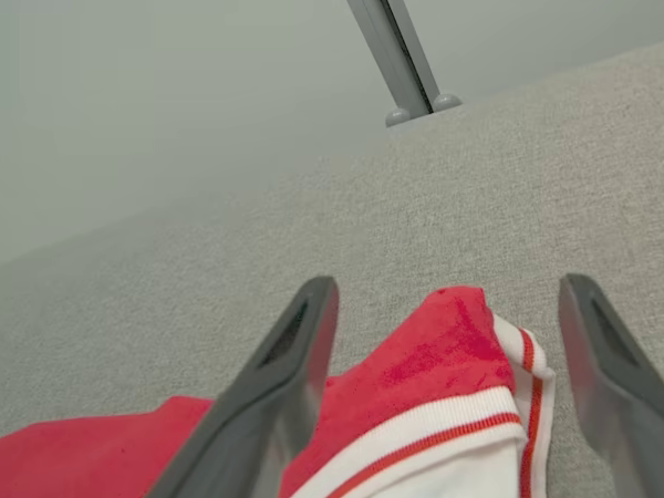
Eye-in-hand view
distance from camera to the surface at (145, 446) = 23.5 cm
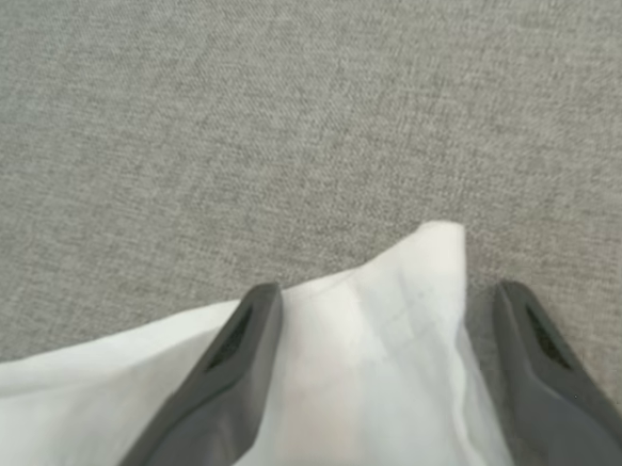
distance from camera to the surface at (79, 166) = 15.3 cm
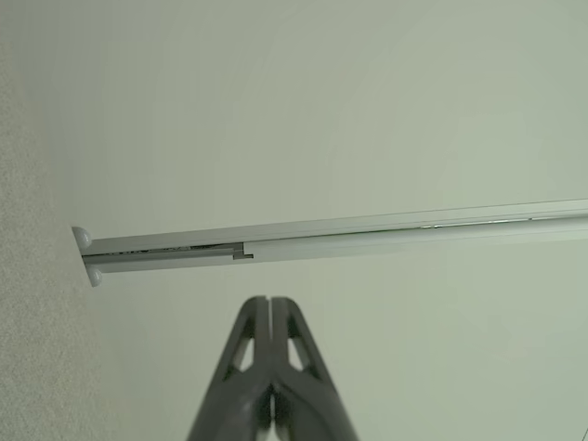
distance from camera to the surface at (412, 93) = 64.9 cm
